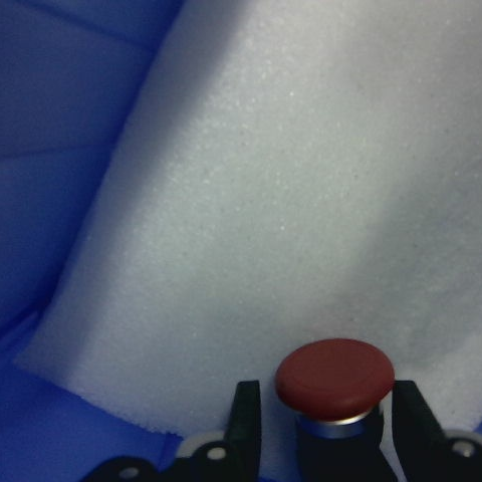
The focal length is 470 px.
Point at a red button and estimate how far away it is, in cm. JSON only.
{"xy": [333, 379], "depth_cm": 14.2}
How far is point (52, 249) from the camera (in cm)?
15.7
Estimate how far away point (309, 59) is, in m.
0.14
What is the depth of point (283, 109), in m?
0.15
